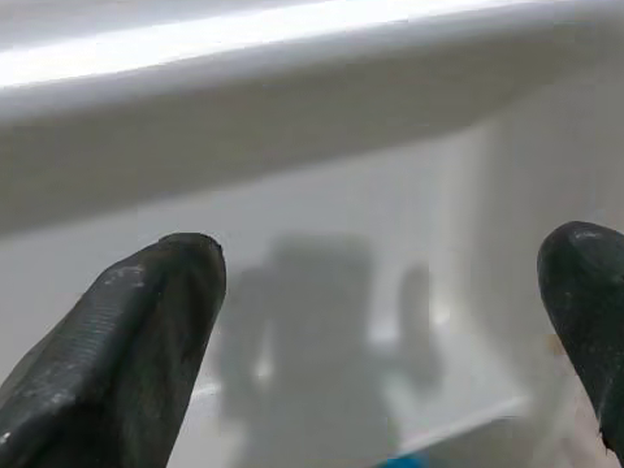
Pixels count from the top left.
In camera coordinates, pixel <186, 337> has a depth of 83 mm.
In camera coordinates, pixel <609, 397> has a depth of 75 mm.
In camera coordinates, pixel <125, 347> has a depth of 65 mm.
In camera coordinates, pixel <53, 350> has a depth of 64 mm.
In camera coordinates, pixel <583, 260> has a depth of 84 mm.
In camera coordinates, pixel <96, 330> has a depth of 65 mm.
